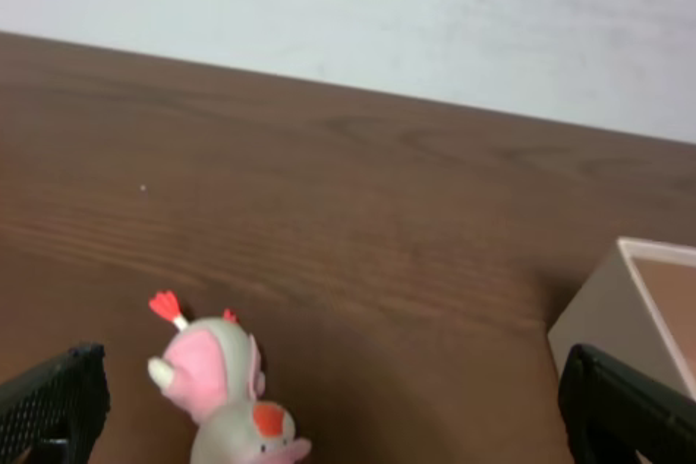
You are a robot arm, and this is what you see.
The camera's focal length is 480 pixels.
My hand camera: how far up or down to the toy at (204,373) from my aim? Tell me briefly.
Nudge it 11.6 cm down.
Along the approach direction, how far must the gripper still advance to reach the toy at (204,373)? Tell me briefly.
Roughly 11.1 cm.
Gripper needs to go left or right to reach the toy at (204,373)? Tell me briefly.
Left, I think.
